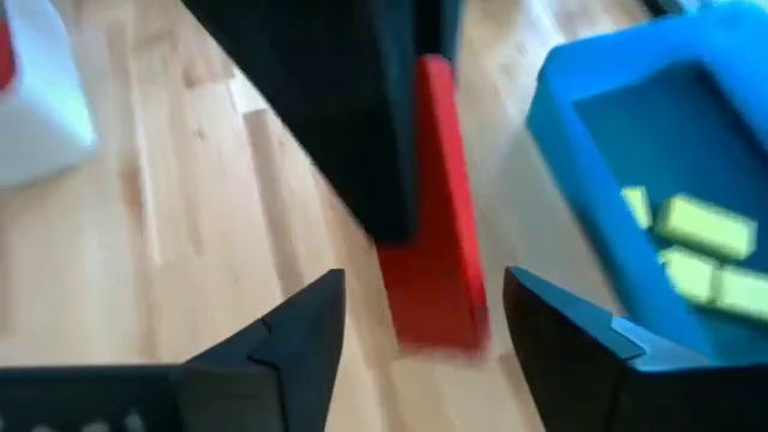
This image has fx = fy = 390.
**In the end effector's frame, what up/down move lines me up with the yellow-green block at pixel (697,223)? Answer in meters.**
Move the gripper 0.051 m down.

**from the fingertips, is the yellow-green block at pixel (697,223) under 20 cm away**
no

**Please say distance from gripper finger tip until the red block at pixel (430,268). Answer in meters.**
That's about 0.012 m.

